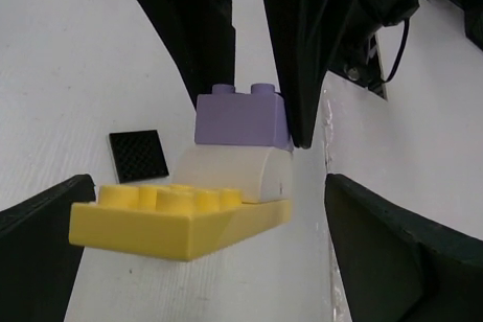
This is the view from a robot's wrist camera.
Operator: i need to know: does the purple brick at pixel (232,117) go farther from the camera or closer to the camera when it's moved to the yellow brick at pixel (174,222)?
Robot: closer
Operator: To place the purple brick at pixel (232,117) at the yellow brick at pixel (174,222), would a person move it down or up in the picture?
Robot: down
